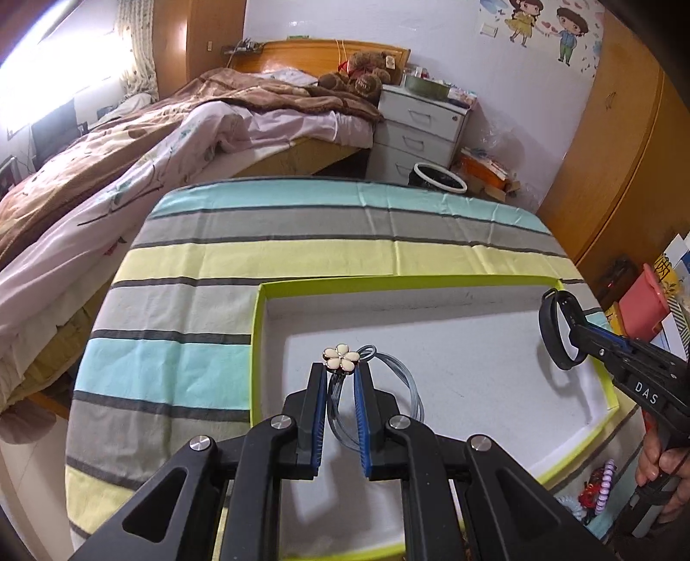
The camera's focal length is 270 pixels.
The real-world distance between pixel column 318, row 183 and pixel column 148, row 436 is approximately 30.1 cm.
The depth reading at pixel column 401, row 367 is 14.0 cm.
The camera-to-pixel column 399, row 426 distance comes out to 7.4 cm.
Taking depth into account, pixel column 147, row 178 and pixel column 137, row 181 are 2.1 cm apart.
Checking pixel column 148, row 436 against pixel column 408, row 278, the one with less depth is pixel column 148, row 436.
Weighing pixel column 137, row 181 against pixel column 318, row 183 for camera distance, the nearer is pixel column 318, row 183.
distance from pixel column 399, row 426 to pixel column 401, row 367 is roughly 6.8 cm
